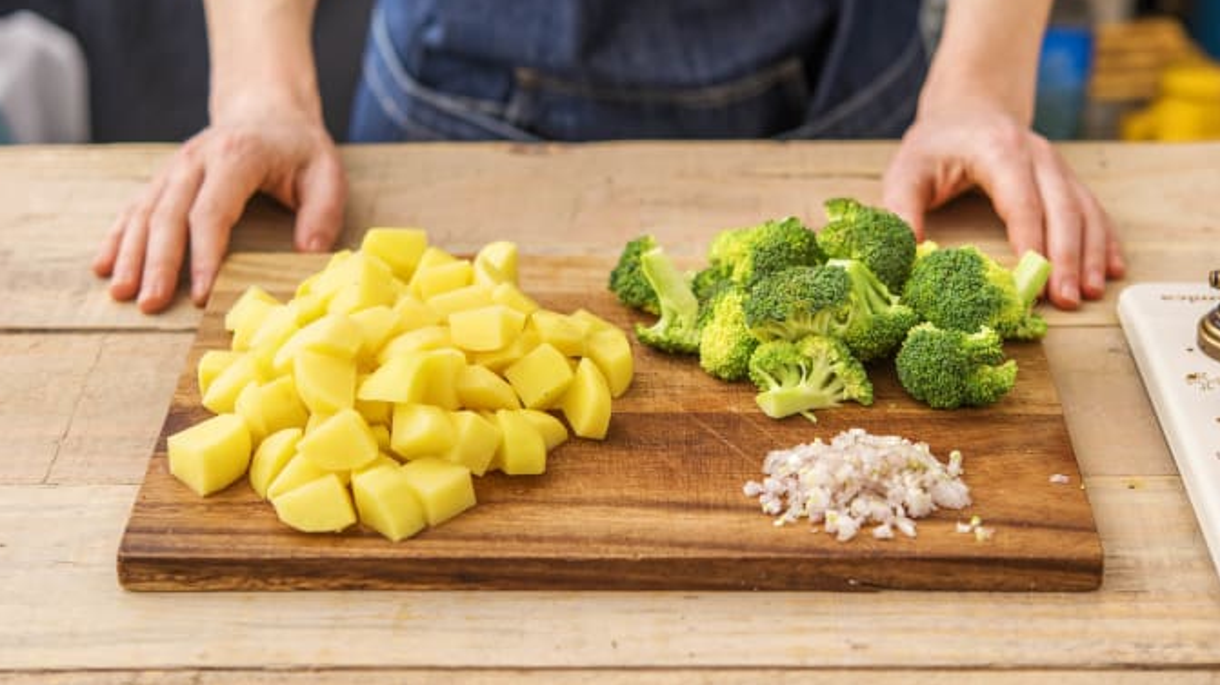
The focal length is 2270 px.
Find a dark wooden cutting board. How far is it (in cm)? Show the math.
Pixel: (642, 495)
Edge pixels: (140, 495), (1086, 495)
Size in pixels = 1086 - 140 = 946 px
Real size: about 41.0 cm
Distance = focal length * real size / size in pixels = 2270 * 41.0 / 946 = 98.4 cm
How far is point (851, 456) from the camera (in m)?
0.994
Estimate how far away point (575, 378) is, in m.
1.048
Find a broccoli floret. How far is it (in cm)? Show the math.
Pixel: (977, 291)
Edge pixels: (908, 282), (1035, 298)
Size in pixels = sqrt((1035 - 908)^2 + (298 - 282)^2) = 128 px
Real size: about 6.2 cm
Distance = focal length * real size / size in pixels = 2270 * 6.2 / 128 = 110.0 cm
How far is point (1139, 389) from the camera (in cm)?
110.2
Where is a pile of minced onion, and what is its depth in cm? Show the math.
Pixel: (859, 484)
Edge pixels: (742, 489), (964, 484)
Size in pixels = sqrt((964 - 742)^2 + (489 - 484)^2) = 222 px
Real size: about 9.7 cm
Distance = focal length * real size / size in pixels = 2270 * 9.7 / 222 = 99.2 cm
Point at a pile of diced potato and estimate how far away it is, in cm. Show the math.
Pixel: (395, 386)
Edge pixels: (170, 436), (628, 342)
Size in pixels = sqrt((628 - 170)^2 + (436 - 342)^2) = 468 px
Real size: about 21.0 cm
Distance = focal length * real size / size in pixels = 2270 * 21.0 / 468 = 101.9 cm
